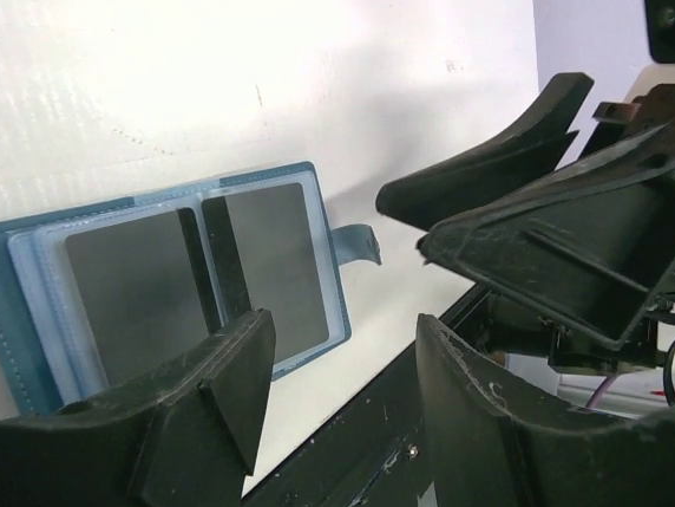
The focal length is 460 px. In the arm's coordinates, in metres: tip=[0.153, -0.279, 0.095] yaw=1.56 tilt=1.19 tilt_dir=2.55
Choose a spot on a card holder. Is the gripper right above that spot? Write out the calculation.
Card holder: pixel (100, 293)
Where the gripper would land: (196, 304)
Gap right in the image ≈ -0.040 m
Gap up in the image ≈ 0.006 m
Image right, in the arm's axes = (cos(yaw), sin(yaw)) = (cos(1.56), sin(1.56)) = (0.011, 1.000)
Image up, in the arm's axes = (-sin(yaw), cos(yaw)) = (-1.000, 0.011)
Move = gap right × image right + gap up × image up = -0.040 × (0.011, 1.000) + 0.006 × (-1.000, 0.011) = (-0.006, -0.040) m
New position = tip + move = (0.153, -0.279) + (-0.006, -0.040) = (0.147, -0.319) m
Distance to move = √((-0.006)² + (-0.040)²) = 0.040 m
Lined up (within 0.02 m)? 0.040 ≥ 0.02, so no
